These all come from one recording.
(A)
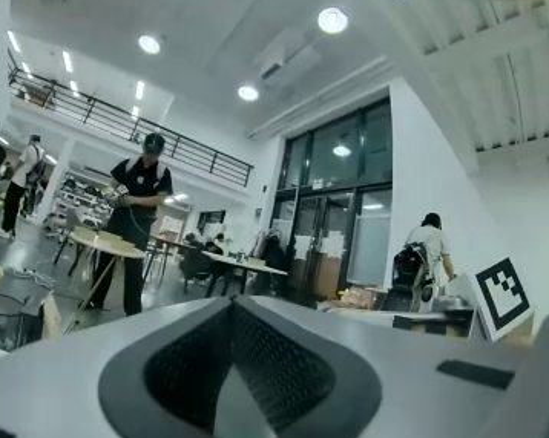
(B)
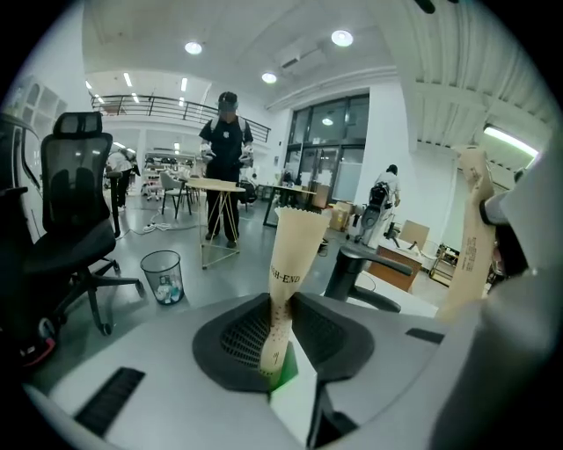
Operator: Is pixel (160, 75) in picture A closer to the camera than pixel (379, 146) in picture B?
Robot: No.
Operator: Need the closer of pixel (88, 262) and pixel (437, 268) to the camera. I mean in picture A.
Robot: Pixel (437, 268).
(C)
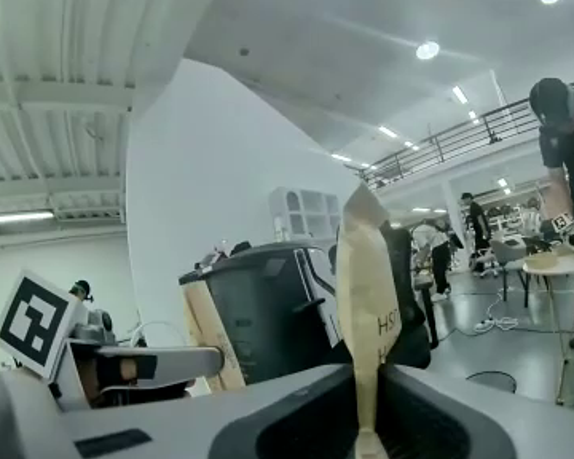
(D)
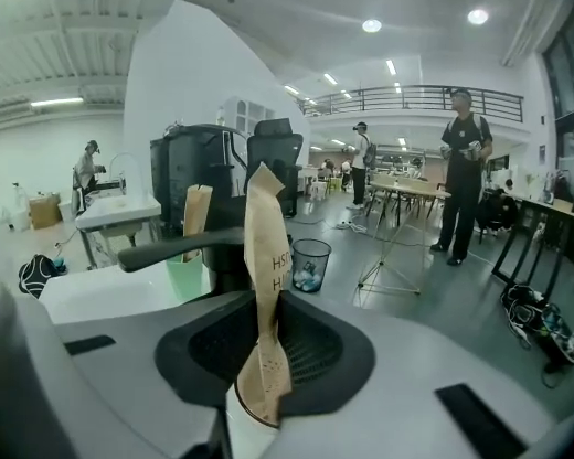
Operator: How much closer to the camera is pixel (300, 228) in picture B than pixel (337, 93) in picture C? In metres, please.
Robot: 6.12 m.
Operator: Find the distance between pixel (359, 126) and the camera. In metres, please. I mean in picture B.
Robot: 3.25 m.
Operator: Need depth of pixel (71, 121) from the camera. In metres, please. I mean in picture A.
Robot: 3.98 m.
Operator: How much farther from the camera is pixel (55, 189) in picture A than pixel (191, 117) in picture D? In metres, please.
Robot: 2.15 m.
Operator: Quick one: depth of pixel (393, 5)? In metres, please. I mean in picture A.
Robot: 1.14 m.
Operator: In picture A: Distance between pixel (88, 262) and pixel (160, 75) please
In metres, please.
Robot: 5.81 m.
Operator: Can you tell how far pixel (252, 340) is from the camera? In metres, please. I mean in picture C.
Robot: 1.19 m.
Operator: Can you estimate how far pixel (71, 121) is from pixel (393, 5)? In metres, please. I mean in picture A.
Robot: 6.53 m.
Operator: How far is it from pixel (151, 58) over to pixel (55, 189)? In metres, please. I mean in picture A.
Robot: 4.43 m.
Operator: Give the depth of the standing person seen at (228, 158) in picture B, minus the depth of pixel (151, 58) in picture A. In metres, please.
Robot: -3.69 m.
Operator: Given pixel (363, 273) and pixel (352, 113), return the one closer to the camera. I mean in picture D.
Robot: Pixel (363, 273).
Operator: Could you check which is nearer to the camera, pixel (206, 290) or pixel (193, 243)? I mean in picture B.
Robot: Pixel (206, 290).
